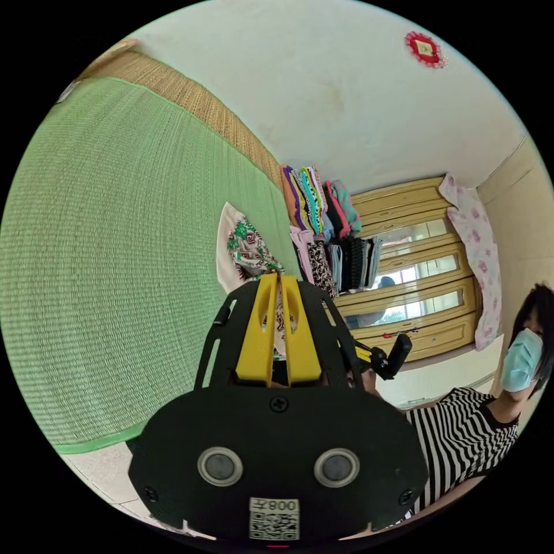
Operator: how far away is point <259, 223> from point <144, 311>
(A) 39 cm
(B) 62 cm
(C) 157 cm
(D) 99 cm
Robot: (A)
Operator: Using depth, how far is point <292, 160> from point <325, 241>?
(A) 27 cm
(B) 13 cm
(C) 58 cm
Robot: (C)
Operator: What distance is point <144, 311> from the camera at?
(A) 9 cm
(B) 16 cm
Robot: (B)
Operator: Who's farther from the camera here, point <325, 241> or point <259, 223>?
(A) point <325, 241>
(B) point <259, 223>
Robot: (A)
